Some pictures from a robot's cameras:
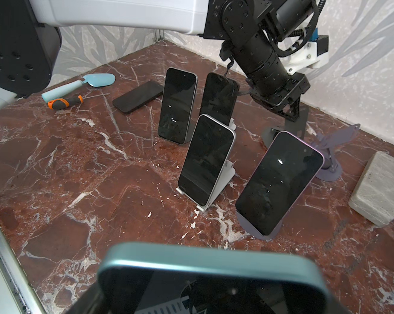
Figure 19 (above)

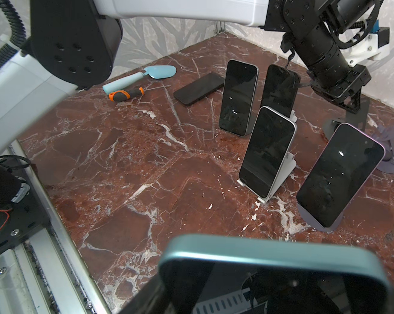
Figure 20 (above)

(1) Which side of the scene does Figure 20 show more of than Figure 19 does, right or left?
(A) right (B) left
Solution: B
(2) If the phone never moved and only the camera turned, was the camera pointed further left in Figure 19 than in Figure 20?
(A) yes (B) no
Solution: B
